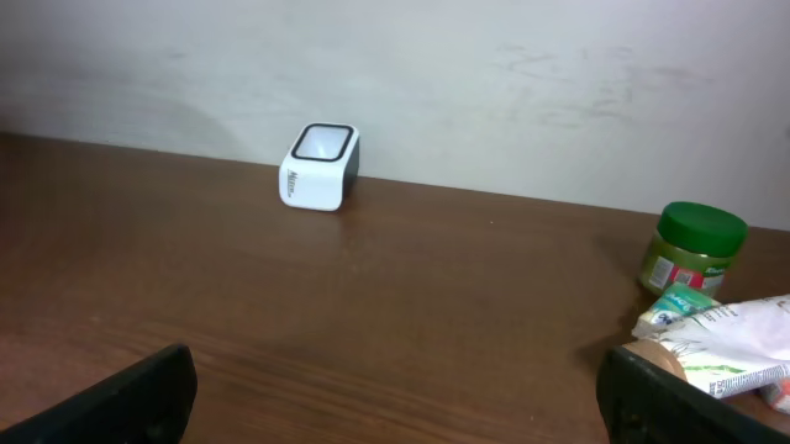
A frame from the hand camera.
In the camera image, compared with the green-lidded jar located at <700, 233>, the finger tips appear lower.
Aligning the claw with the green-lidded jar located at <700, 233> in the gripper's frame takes 27.6 cm to the right and 8.7 cm down.
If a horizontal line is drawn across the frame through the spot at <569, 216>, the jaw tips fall below it.
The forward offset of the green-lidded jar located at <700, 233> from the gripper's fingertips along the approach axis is 25.0 cm.
